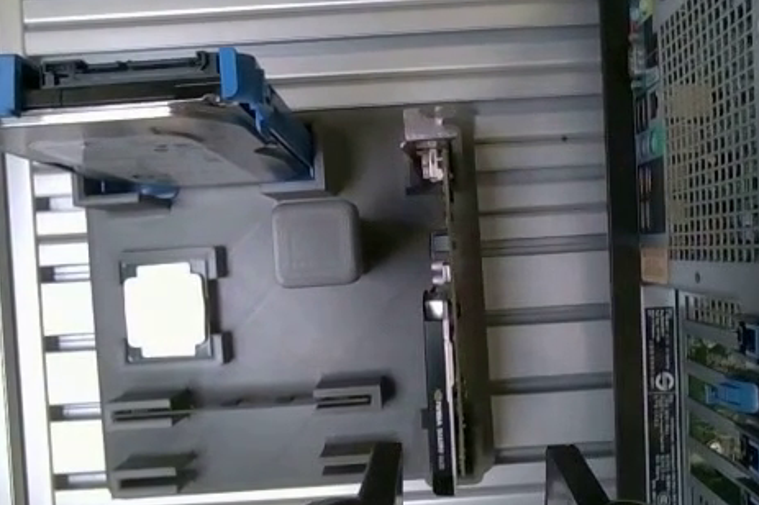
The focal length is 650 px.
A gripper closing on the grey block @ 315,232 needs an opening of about 2.8 cm.
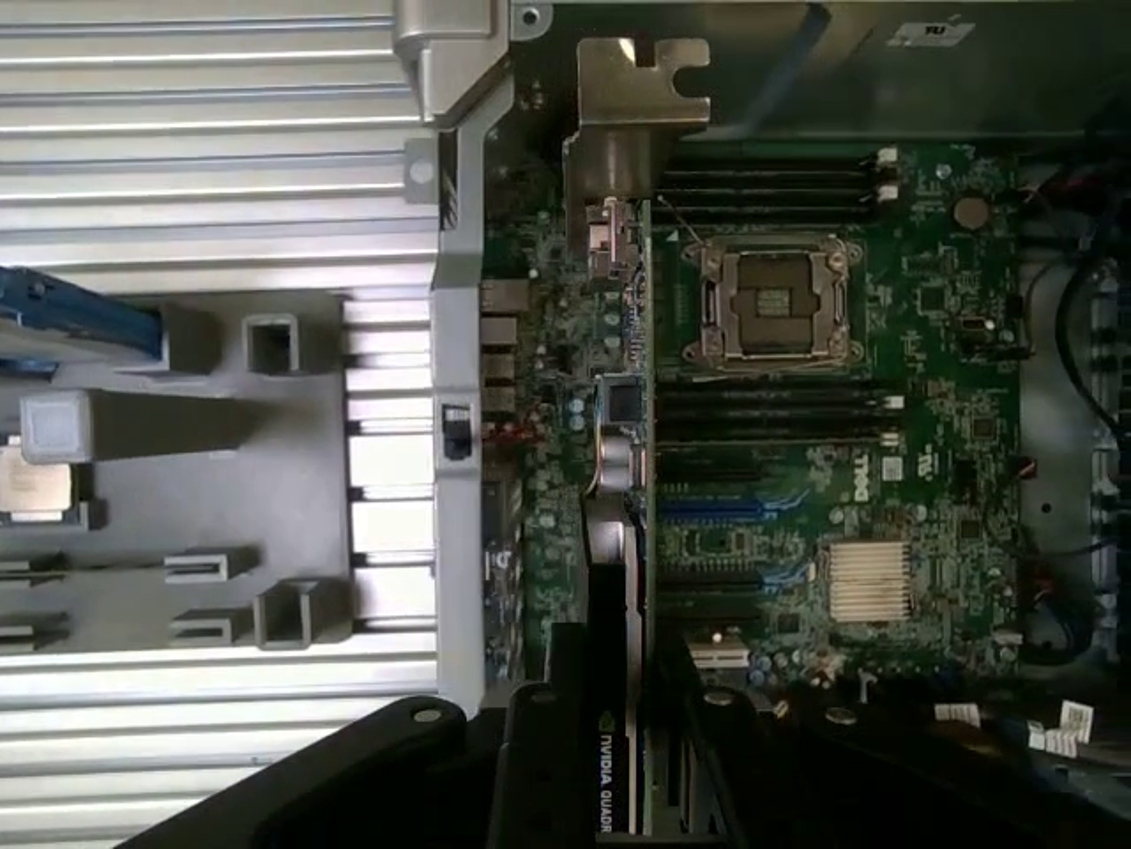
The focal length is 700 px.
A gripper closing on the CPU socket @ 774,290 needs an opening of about 8.1 cm.
